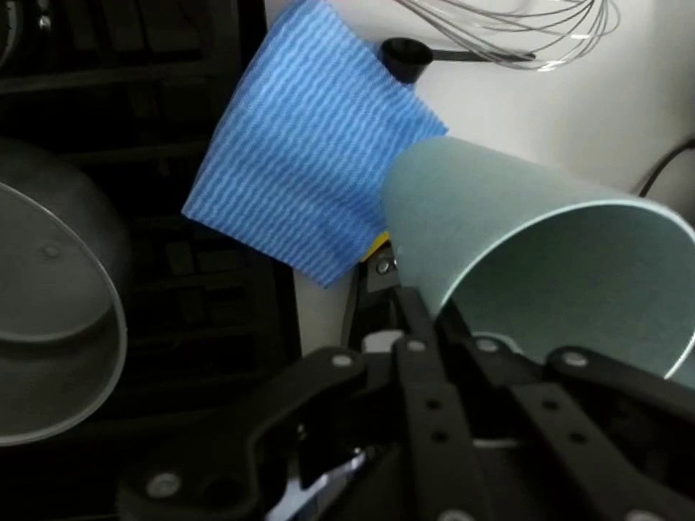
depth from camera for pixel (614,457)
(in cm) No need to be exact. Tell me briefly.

Pixel (614,457) is at a depth of 8 centimetres.

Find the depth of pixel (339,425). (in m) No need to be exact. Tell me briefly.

The camera sees pixel (339,425) at a depth of 0.12 metres.

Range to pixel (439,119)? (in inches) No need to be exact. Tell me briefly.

The camera is separated from pixel (439,119) by 16 inches.

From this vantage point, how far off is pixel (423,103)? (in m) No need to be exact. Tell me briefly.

Pixel (423,103) lies at roughly 0.38 metres from the camera.

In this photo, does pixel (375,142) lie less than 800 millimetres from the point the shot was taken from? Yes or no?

yes

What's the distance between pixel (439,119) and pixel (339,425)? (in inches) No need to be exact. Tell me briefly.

The direct distance between pixel (439,119) and pixel (339,425) works out to 13 inches.

